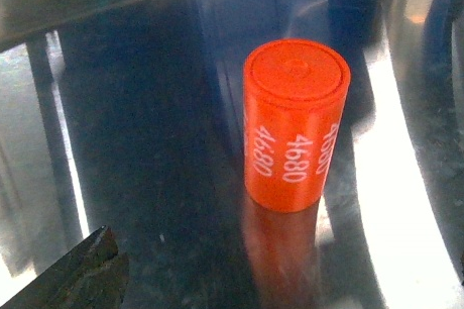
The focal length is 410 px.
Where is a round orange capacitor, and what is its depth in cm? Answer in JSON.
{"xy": [296, 79], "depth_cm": 18.1}
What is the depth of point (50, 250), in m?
0.218
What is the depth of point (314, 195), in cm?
22.7
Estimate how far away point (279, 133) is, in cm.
18.5
